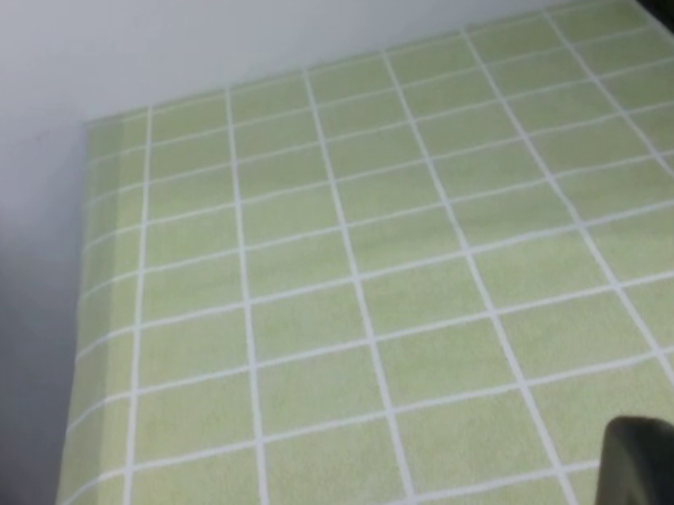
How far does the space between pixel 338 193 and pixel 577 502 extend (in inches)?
8.38

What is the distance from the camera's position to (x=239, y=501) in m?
0.336

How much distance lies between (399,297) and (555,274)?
6.4 cm

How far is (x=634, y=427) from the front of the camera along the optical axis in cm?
11.0

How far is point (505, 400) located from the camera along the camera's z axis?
350mm

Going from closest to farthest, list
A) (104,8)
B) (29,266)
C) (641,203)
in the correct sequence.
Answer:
(641,203) → (104,8) → (29,266)

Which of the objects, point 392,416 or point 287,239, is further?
point 287,239

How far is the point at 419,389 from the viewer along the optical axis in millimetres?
362

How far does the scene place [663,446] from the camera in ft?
0.344

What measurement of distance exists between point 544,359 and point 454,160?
148mm

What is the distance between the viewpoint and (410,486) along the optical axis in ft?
1.073

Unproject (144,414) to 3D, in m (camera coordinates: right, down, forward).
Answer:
(-0.076, 0.064, 0.379)

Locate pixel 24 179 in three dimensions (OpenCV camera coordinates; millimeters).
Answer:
(-199, -47, 612)

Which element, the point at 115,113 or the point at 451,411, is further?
the point at 115,113

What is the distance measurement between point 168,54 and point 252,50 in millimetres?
51

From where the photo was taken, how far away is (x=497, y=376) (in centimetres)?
36.0

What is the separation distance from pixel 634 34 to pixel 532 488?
32.3cm

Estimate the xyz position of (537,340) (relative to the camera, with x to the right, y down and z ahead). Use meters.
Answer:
(0.076, 0.033, 0.371)

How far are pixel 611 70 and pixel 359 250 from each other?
0.188 m

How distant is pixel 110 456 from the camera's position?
364 mm

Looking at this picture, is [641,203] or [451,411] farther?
[641,203]

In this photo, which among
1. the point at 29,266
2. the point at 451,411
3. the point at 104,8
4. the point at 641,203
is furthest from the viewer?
the point at 29,266

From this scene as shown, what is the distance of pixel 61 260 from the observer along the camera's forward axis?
2.136 ft
